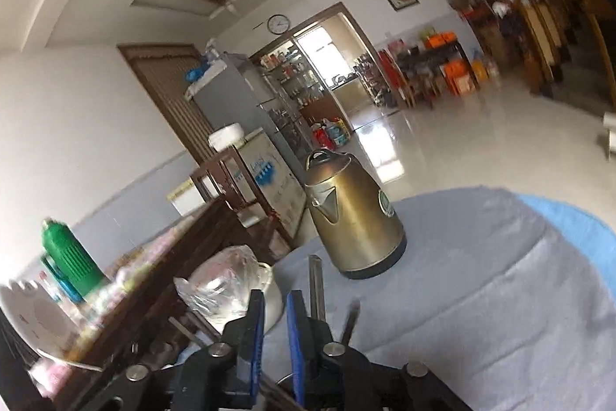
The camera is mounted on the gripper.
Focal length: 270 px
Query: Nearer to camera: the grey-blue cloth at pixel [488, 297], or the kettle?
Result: grey-blue cloth
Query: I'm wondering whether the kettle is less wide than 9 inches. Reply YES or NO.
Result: YES
